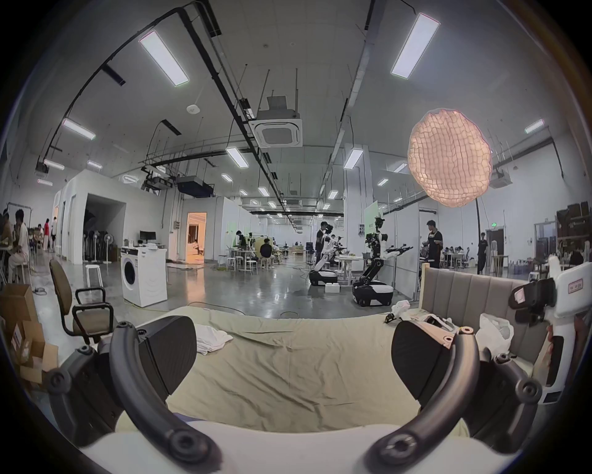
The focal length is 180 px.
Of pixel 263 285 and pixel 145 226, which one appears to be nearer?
pixel 263 285

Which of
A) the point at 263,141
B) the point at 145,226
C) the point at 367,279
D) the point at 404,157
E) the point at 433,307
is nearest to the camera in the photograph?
the point at 433,307

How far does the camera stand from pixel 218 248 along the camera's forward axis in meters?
6.857

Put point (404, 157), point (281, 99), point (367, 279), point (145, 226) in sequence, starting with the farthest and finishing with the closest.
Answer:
point (404, 157) > point (145, 226) > point (281, 99) > point (367, 279)

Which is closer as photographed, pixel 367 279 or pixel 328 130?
pixel 367 279

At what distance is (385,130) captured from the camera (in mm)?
4998

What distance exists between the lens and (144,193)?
5310 mm

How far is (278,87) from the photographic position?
143.97 inches

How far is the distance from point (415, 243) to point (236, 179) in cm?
745.5

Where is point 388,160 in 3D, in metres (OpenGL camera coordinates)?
(4.260, 3.540, -6.829)

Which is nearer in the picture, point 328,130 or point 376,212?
point 376,212

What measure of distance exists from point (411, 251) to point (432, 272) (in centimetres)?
200.3

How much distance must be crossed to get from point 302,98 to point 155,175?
635.8 cm

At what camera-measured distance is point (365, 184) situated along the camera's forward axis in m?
6.392

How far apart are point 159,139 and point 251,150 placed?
4822mm

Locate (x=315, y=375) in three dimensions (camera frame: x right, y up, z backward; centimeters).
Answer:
(7.6, -54.8, -55.6)

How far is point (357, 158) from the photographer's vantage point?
4.357 m

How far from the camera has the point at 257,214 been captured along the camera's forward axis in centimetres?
770.9

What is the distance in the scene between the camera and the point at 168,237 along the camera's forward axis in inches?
243.07

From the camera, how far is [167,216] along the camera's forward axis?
623.6cm

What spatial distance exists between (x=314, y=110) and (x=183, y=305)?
19.778 feet

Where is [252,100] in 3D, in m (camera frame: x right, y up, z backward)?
(-1.311, 4.107, -4.055)

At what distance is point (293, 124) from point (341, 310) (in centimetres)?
344.3
